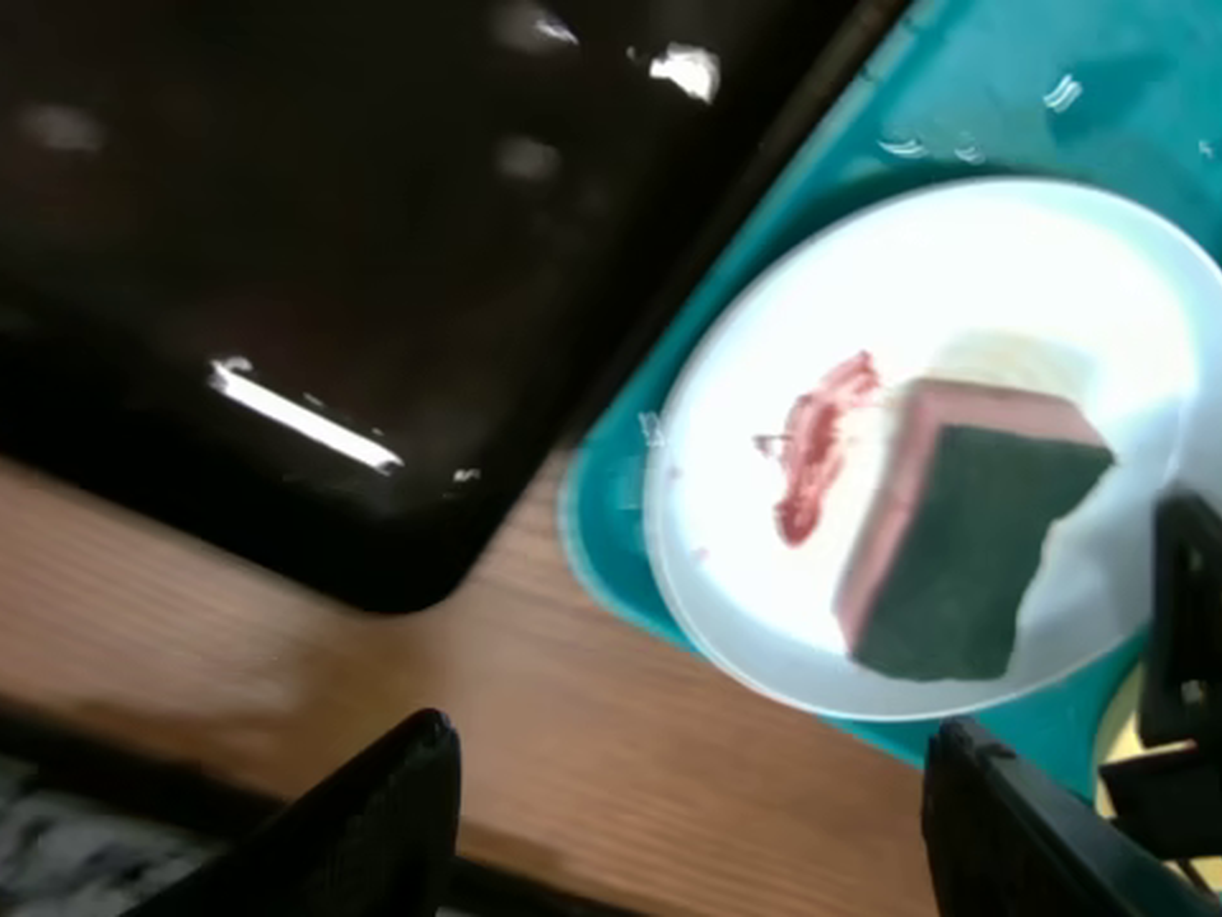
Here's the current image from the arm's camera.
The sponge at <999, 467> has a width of 0.053 m.
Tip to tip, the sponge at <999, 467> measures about 0.096 m.
